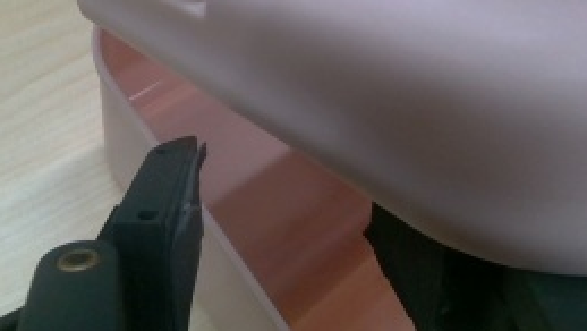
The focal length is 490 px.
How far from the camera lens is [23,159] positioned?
0.249 meters

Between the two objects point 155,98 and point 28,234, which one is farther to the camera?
point 155,98

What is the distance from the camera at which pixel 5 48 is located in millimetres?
261

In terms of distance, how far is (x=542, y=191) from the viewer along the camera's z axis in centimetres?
6.2

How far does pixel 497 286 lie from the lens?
78 millimetres

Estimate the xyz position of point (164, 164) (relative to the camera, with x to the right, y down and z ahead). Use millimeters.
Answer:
(-24, 0, 89)

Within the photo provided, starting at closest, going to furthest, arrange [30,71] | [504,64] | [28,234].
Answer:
[504,64] → [28,234] → [30,71]

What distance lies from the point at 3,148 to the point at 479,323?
0.816 feet

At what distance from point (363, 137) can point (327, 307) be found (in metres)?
0.229

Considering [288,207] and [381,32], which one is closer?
[381,32]

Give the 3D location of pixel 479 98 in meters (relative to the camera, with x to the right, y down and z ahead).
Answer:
(0.022, -0.008, 0.060)

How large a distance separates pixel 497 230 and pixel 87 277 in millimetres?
54

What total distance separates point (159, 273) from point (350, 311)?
230mm

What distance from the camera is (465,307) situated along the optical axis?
0.082m

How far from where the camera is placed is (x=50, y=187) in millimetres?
250

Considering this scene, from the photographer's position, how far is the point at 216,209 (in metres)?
0.276

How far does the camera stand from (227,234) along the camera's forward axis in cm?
27.4

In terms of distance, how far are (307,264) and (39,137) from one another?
16.5 centimetres

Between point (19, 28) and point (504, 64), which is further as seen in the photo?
point (19, 28)

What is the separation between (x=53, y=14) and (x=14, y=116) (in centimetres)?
6.8

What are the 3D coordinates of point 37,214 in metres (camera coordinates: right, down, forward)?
(-0.134, 0.026, 0.245)

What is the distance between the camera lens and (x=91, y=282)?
6.3 centimetres

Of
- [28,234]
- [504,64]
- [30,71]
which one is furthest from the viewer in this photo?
[30,71]
